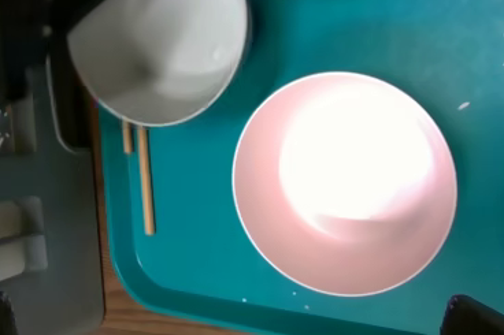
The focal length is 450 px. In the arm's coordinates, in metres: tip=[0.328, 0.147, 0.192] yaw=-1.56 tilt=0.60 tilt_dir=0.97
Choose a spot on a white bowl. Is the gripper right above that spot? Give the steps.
White bowl: pixel (158, 41)
Where the gripper would land: (387, 187)
Offset right in the picture: about -0.164 m
Offset up in the picture: about 0.095 m
Picture right, in the arm's axes = (cos(yaw), sin(yaw)) = (cos(-1.56), sin(-1.56)) = (0.011, -1.000)
Picture up, in the arm's axes = (-sin(yaw), cos(yaw)) = (1.000, 0.011)
Move = offset right * picture right + offset up * picture up = -0.164 * (0.011, -1.000) + 0.095 * (1.000, 0.011) = (0.093, 0.165) m
New position = tip + move = (0.328, 0.147) + (0.093, 0.165) = (0.421, 0.312) m
Distance to move = sqrt(0.093^2 + 0.165^2) = 0.189 m
Lined up (within 0.02 m)? 0.189 >= 0.02, so no
